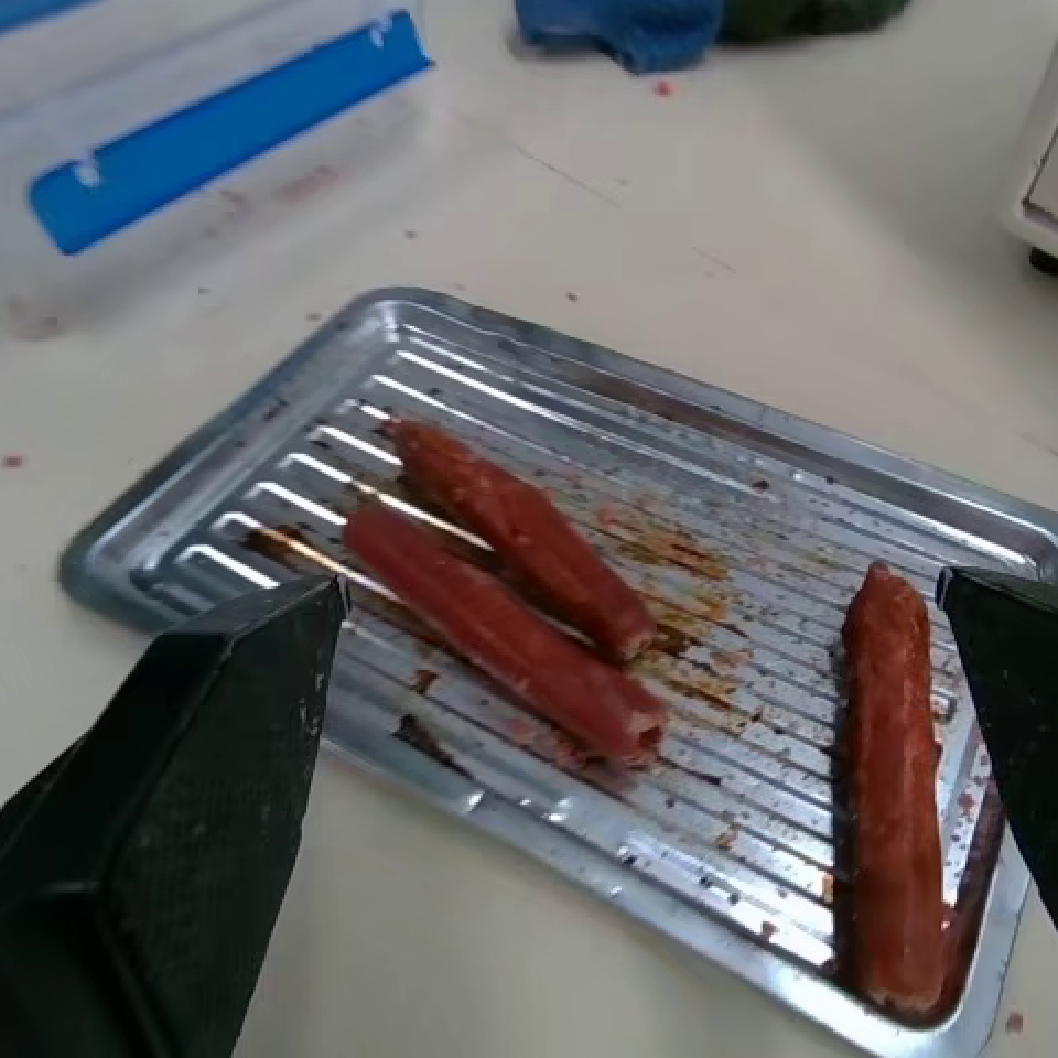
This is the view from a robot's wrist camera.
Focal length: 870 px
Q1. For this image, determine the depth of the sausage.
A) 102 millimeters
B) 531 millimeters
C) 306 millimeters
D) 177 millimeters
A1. D

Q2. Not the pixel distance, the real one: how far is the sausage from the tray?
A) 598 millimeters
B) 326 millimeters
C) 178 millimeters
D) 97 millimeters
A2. C

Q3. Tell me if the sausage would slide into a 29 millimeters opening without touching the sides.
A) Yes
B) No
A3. A

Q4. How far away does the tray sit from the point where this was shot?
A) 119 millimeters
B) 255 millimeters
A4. B

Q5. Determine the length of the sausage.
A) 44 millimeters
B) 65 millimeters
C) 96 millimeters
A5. C

